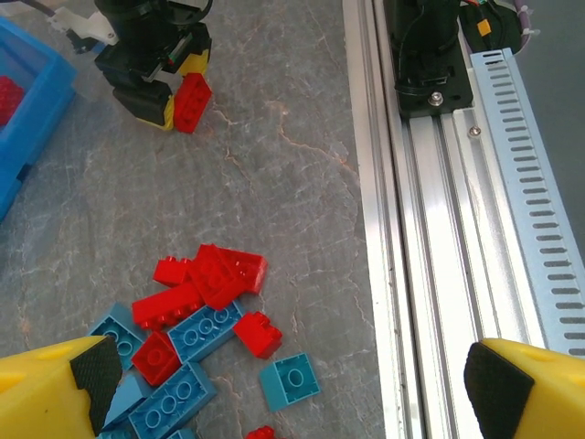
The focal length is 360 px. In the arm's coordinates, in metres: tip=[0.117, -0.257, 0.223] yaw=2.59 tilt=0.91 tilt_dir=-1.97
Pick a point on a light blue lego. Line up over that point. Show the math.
Light blue lego: at (289, 381)
Going straight down, the gripper lands at: (350, 377)
Gap right in the image ≈ -0.044 m
Gap up in the image ≈ -0.003 m
Image right, in the arm's axes = (cos(yaw), sin(yaw)) = (cos(2.59), sin(2.59)) = (-0.852, 0.524)
Image up, in the arm's axes = (-sin(yaw), cos(yaw)) = (-0.524, -0.852)
Move = gap right · image right + gap up · image up = -0.044 · (-0.852, 0.524) + (-0.003) · (-0.524, -0.852) = (0.039, -0.021) m
Goal = tip + move = (0.117, -0.257) + (0.039, -0.021) = (0.156, -0.278) m
Distance to move = √(0.039² + (-0.021)²) = 0.044 m
Already lined up (within 0.02 m)? 0.044 ≥ 0.02, so no
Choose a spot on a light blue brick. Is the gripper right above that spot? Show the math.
Light blue brick: at (134, 389)
Going straight down, the gripper lands at: (350, 377)
Gap right in the image ≈ -0.170 m
Gap up in the image ≈ -0.008 m
Image right, in the arm's axes = (cos(yaw), sin(yaw)) = (cos(2.59), sin(2.59)) = (-0.852, 0.524)
Image up, in the arm's axes = (-sin(yaw), cos(yaw)) = (-0.524, -0.852)
Move = gap right · image right + gap up · image up = -0.170 · (-0.852, 0.524) + (-0.008) · (-0.524, -0.852) = (0.149, -0.082) m
Goal = tip + move = (0.117, -0.257) + (0.149, -0.082) = (0.266, -0.339) m
Distance to move = √(0.149² + (-0.082)²) = 0.170 m
Lined up (within 0.02 m)? 0.170 ≥ 0.02, so no
